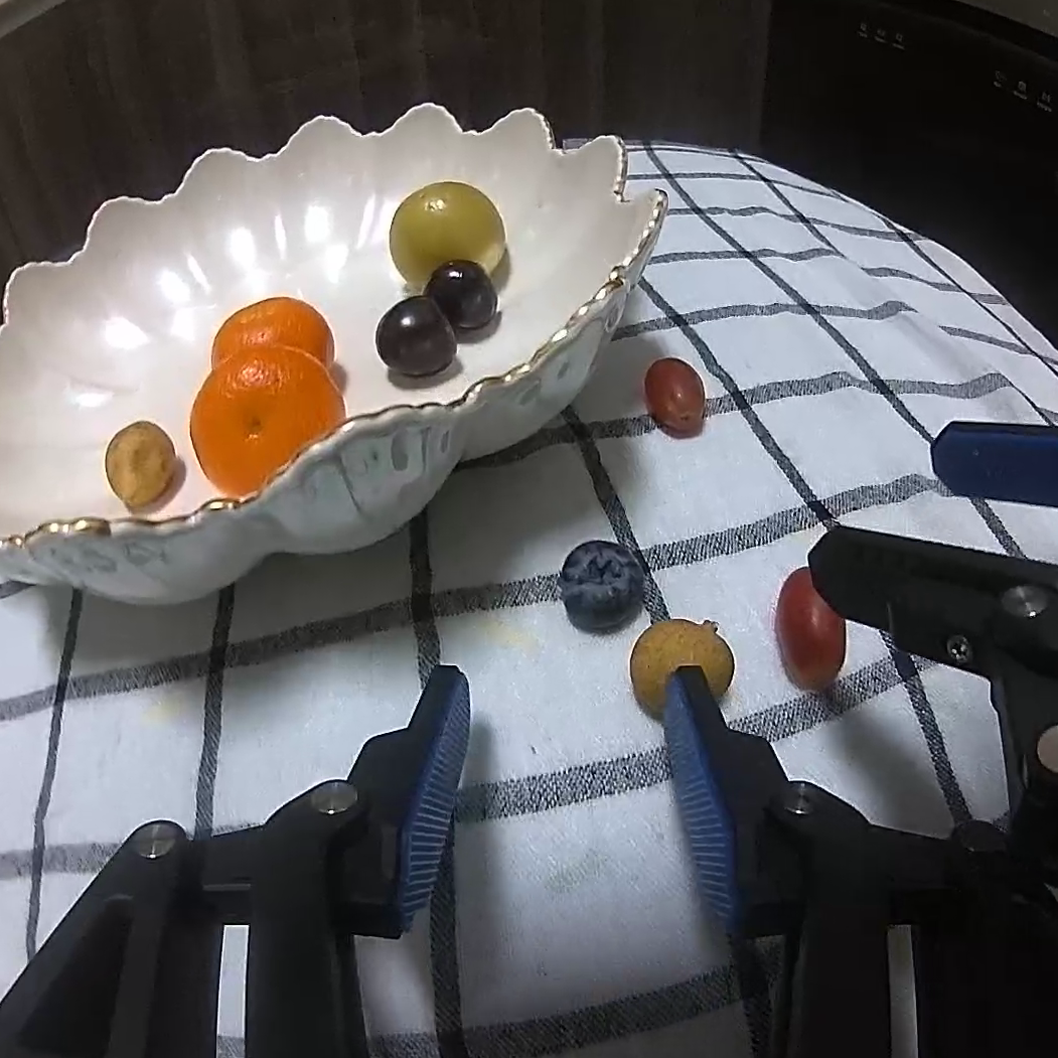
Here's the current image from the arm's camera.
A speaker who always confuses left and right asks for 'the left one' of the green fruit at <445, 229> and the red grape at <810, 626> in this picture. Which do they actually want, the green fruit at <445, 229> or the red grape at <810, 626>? the red grape
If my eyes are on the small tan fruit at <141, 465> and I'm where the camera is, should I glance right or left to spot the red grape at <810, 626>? right
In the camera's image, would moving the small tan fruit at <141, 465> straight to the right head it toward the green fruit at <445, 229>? yes
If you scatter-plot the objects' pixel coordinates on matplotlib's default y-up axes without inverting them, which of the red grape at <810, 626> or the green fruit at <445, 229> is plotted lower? the green fruit
